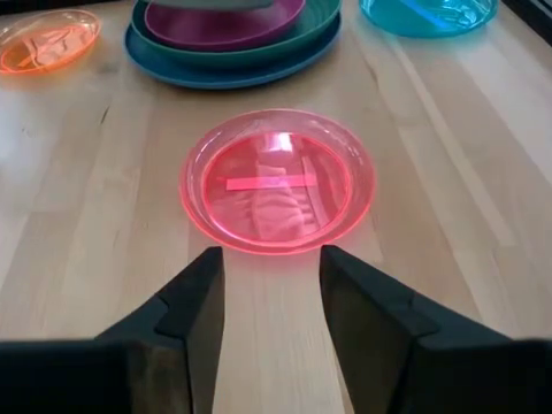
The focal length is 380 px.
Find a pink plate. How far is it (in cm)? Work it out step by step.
Pixel: (280, 197)
Edges: (179, 181), (375, 181)
Size in the image = 375 - 179 = 196 px
Actual size ~ 16.3 cm
Depth = focal length * actual size / size in the image = 380 * 16.3 / 196 = 31.6 cm
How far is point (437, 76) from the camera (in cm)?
38.4
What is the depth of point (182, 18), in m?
0.45
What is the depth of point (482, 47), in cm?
40.7
